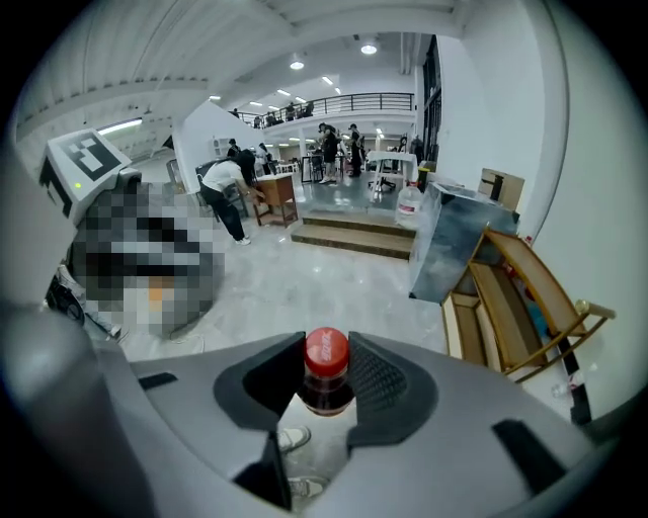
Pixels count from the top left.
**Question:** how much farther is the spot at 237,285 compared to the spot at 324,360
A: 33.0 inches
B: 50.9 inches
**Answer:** B

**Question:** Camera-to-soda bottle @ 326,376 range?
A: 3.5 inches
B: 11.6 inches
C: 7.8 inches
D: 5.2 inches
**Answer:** A

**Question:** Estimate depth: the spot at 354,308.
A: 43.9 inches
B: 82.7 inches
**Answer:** A

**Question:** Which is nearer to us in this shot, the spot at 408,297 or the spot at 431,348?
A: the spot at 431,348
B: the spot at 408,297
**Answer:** A

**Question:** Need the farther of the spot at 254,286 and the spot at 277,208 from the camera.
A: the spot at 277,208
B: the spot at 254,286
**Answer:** A

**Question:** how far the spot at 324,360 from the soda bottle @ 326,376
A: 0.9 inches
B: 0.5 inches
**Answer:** B

